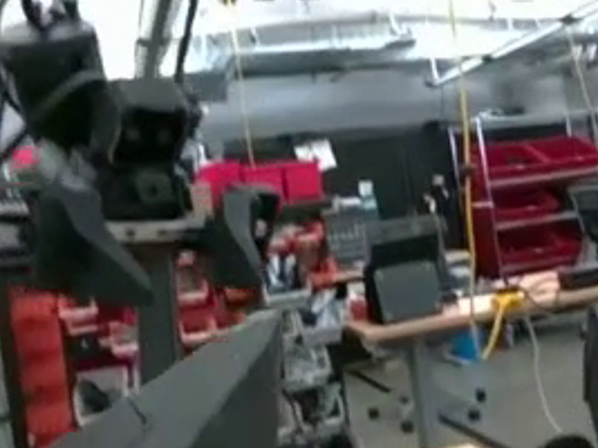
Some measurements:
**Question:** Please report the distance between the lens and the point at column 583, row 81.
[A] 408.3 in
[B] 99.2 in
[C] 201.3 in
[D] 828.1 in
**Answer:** [C] 201.3 in

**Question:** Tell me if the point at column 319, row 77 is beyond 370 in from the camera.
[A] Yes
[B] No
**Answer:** [B] No

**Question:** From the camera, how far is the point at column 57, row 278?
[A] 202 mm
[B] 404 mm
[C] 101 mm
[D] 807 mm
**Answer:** [B] 404 mm

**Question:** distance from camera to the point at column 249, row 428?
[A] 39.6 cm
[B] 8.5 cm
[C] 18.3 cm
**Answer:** [B] 8.5 cm

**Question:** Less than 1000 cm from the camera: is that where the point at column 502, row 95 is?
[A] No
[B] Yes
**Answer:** [B] Yes

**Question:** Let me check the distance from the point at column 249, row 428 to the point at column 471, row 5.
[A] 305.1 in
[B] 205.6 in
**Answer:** [B] 205.6 in

